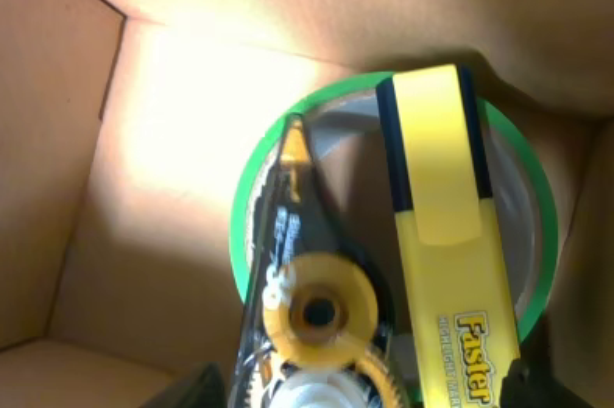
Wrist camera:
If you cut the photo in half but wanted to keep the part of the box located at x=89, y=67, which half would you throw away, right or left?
right
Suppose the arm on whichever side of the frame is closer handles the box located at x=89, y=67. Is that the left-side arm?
yes
